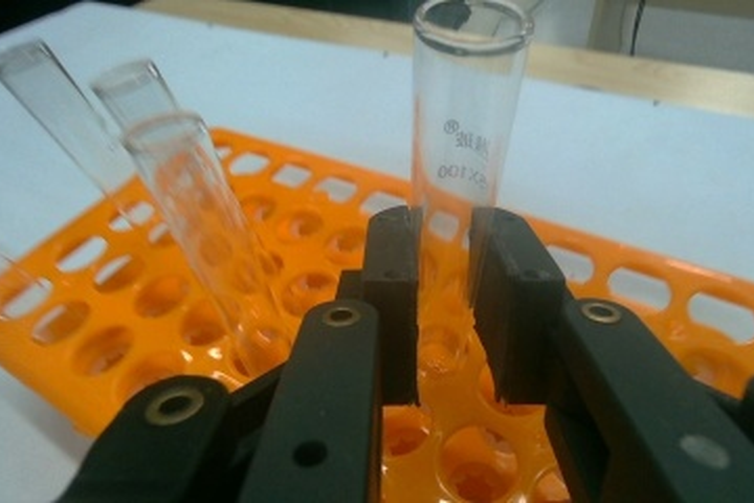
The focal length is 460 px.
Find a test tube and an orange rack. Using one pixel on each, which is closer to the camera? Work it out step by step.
Test tube: pixel (168, 141), depth ≈ 8.5 cm
Orange rack: pixel (91, 334), depth ≈ 14.0 cm
Depths: 8.5 < 14.0
Closer: test tube
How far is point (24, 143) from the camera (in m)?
0.313
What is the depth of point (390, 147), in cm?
27.6
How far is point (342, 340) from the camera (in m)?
0.068
